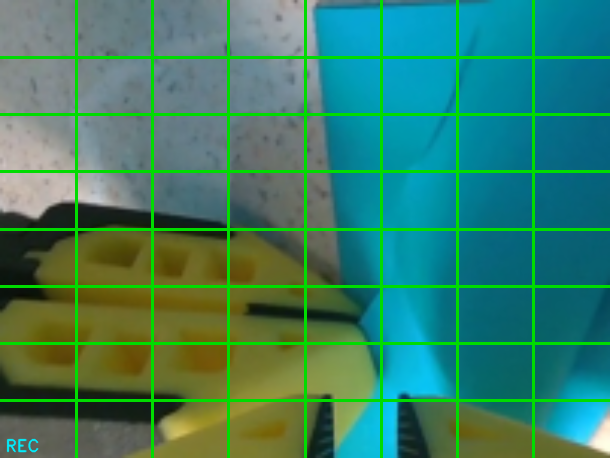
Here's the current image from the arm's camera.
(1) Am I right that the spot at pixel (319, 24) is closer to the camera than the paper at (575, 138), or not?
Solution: no
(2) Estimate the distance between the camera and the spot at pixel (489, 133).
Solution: around 9.3 cm
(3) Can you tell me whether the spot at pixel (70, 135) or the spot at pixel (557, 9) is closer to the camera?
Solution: the spot at pixel (557, 9)
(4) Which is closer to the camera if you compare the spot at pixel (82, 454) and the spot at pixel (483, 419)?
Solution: the spot at pixel (483, 419)
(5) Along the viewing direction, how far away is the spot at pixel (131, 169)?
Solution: around 19.4 cm
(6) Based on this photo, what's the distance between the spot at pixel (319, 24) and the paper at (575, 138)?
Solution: around 5.2 cm
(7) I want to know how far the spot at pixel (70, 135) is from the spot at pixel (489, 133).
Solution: around 16.4 cm
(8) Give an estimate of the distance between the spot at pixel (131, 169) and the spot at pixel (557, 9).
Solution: around 14.0 cm
